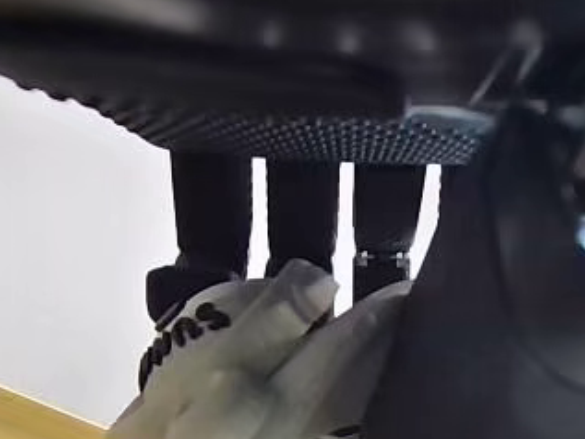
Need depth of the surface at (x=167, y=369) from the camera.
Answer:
80 millimeters
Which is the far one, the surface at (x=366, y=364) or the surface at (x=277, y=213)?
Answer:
the surface at (x=277, y=213)
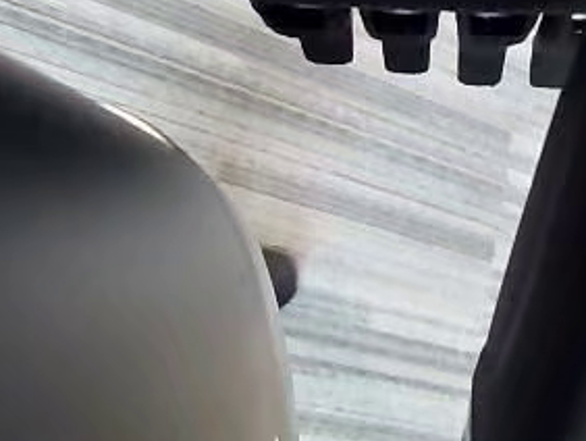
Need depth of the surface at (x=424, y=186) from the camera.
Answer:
643 millimeters
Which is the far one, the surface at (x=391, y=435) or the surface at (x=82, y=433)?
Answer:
the surface at (x=391, y=435)
